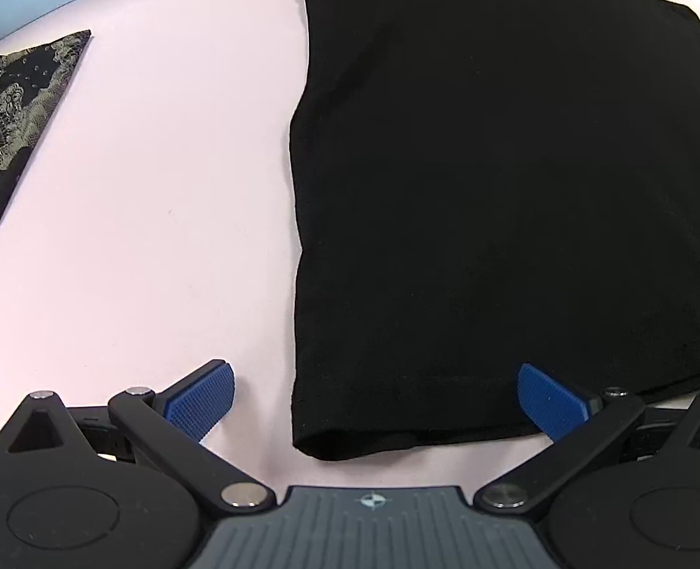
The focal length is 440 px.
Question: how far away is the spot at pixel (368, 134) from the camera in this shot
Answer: Roughly 21.8 cm.

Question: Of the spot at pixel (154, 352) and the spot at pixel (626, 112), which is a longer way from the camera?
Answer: The spot at pixel (626, 112) is deeper.

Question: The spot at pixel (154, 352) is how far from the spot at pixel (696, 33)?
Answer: Estimated: 52.1 cm.

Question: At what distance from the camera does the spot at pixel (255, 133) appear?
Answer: 23.2 cm from the camera.

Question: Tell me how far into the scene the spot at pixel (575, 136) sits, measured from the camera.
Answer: I'd say 21.3 cm.

